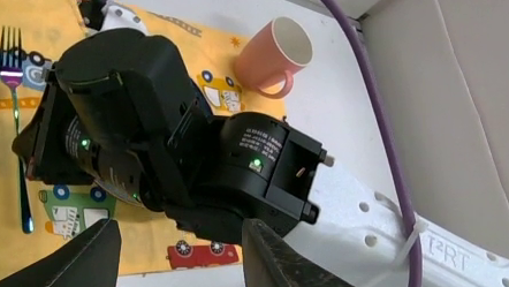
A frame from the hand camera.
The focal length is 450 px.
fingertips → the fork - 435 mm
